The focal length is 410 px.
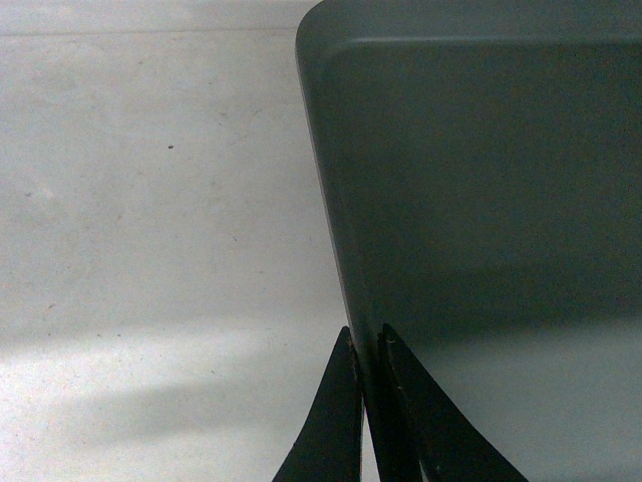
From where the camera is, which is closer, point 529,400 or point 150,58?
point 529,400

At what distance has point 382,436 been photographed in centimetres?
8.3

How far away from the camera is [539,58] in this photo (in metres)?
0.166

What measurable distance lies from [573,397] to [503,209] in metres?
0.057

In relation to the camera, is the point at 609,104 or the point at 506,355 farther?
the point at 609,104

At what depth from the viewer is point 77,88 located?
0.239 metres

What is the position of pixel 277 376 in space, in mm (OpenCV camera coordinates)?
(-22, 54, 171)

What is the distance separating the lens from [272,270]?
192mm

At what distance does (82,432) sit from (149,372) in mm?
30

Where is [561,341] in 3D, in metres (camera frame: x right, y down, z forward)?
(0.063, 0.025, 0.109)

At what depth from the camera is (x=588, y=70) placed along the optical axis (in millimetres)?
166

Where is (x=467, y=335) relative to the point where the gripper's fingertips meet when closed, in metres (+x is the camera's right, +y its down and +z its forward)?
(0.028, 0.000, 0.007)

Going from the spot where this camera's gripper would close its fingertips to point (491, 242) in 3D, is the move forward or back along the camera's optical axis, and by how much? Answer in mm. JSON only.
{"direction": "forward", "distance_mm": 21}

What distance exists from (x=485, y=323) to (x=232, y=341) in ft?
0.352

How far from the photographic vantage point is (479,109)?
5.86 inches

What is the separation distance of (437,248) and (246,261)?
0.103 metres

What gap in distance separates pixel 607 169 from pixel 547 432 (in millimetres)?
96

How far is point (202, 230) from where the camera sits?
0.199 m

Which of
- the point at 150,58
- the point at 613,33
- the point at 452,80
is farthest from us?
the point at 150,58

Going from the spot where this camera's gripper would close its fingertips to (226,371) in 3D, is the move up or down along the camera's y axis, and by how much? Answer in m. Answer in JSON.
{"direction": "down", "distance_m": 0.029}

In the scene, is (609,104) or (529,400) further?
(609,104)

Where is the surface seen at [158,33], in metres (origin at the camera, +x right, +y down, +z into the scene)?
(-0.111, -0.141, 0.264)

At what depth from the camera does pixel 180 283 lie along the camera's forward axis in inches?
7.26

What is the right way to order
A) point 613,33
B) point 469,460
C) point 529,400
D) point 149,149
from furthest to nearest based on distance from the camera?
point 149,149, point 613,33, point 529,400, point 469,460

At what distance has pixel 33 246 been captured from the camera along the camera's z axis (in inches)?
7.45

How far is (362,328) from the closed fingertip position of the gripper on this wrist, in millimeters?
3

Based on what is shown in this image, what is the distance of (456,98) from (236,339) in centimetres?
13.2
